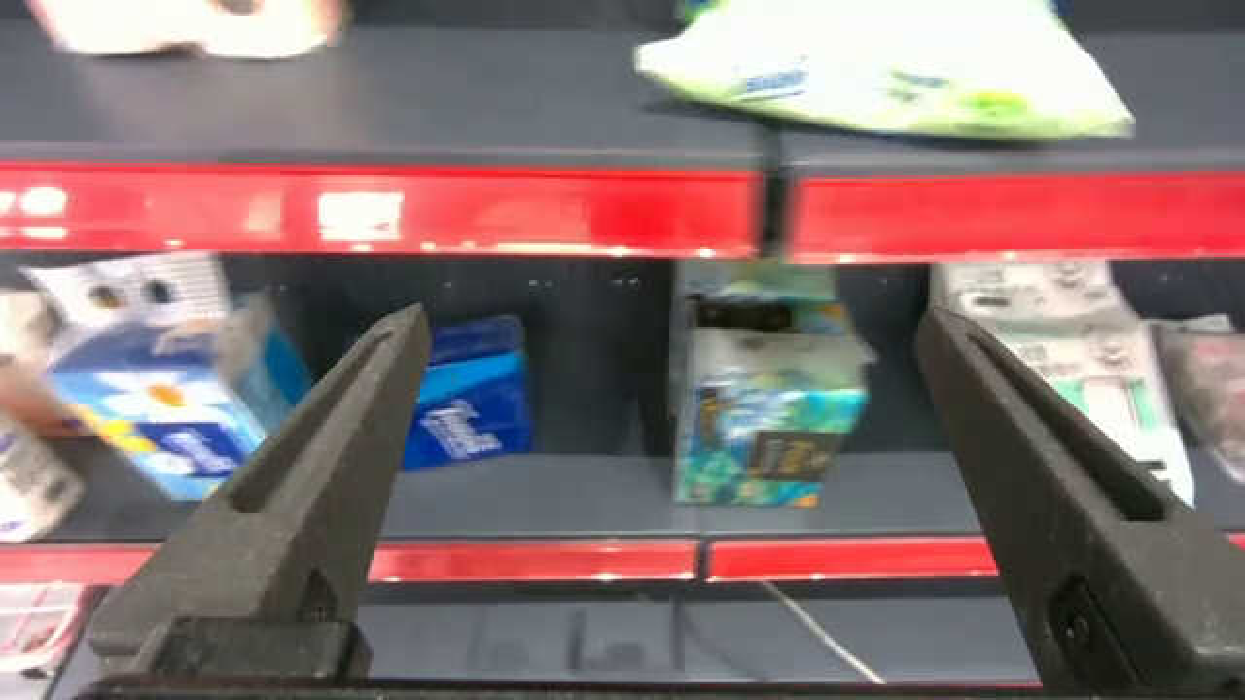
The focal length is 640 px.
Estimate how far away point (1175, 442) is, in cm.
62.4
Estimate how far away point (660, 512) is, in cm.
63.2
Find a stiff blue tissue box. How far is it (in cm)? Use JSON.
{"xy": [473, 417], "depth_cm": 61.3}
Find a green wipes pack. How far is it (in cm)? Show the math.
Location: (969, 69)
Edge pixels: (637, 70), (1100, 70)
Size in pixels = 1100 - 637 = 463 px
True size ~ 19.7 cm
Depth = focal length * true size / size in pixels = 640 * 19.7 / 463 = 27.2 cm
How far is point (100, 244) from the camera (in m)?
0.305
